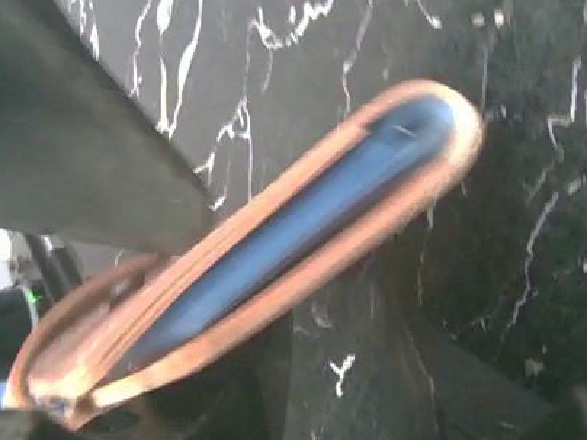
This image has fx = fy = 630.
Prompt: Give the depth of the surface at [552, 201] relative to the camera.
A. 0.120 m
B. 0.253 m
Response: A

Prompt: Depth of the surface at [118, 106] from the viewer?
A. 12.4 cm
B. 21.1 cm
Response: A

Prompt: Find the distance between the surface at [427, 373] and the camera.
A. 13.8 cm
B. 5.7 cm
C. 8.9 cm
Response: C

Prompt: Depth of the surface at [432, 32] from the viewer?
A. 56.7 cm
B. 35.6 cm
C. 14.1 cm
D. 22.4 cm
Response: C

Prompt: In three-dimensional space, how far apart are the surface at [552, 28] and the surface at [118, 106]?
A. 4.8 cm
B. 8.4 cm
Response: B

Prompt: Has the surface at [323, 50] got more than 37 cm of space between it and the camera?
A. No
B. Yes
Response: A

